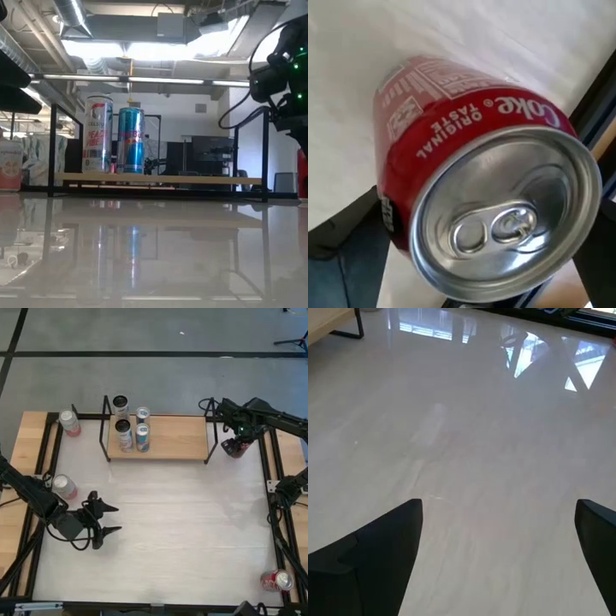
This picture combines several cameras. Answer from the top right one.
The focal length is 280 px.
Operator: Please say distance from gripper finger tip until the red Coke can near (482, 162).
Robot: 4.2 centimeters.
